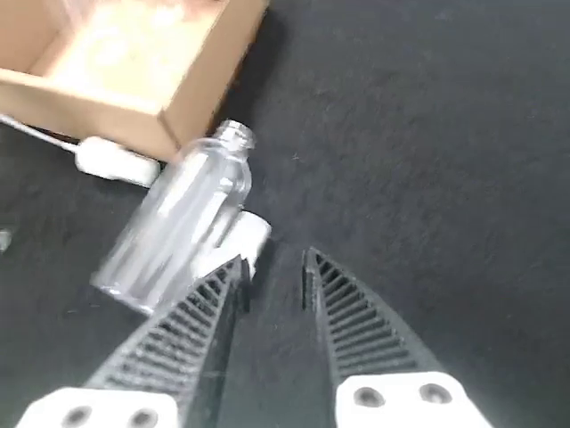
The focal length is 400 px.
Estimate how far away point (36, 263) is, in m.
0.215
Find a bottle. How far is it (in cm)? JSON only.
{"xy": [189, 209], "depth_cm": 18.9}
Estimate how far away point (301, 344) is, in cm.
18.5
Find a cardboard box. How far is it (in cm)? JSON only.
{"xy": [84, 102], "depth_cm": 19.8}
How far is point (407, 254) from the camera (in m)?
0.197
